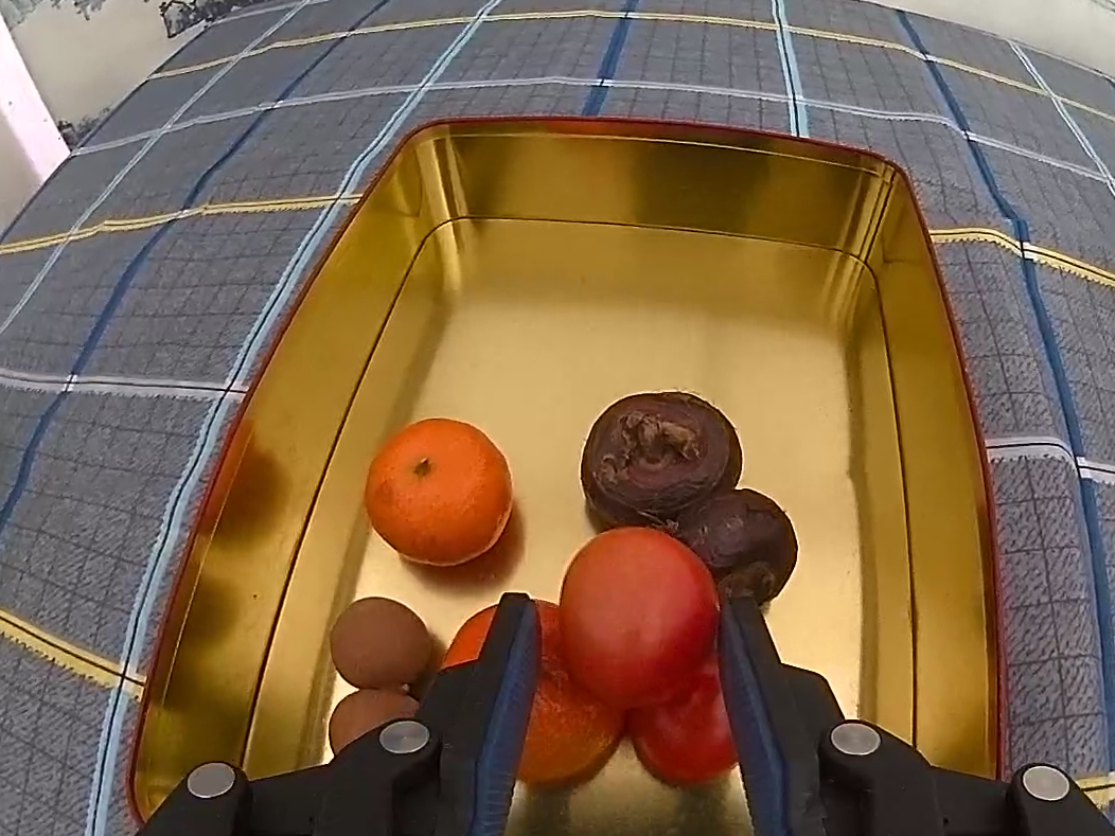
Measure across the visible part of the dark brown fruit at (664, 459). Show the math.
True size ≈ 4.1 cm
Opposite edges: (582, 459), (741, 459)
Size in pixels = 741 - 582 = 159 px
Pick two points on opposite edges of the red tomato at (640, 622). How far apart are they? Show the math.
True size ≈ 3.4 cm
Opposite edges: (631, 527), (649, 704)
Size in pixels = √((649 - 631)² + (704 - 527)²) = 178 px
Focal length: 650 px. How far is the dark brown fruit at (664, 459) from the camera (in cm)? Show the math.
Distance = focal length × true size / size in pixels = 650 × 4.1 / 159 = 16.8 cm
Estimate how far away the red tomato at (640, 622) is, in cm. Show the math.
Distance = focal length × true size / size in pixels = 650 × 3.4 / 178 = 12.4 cm
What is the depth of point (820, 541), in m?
0.178
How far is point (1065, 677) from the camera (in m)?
0.139
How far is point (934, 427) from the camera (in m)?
0.164
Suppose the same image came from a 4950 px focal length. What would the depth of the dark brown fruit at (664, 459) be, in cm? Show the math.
Distance = focal length × true size / size in pixels = 4950 × 4.1 / 159 = 127.6 cm
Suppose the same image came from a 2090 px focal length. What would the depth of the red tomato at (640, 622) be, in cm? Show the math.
Distance = focal length × true size / size in pixels = 2090 × 3.4 / 178 = 39.9 cm
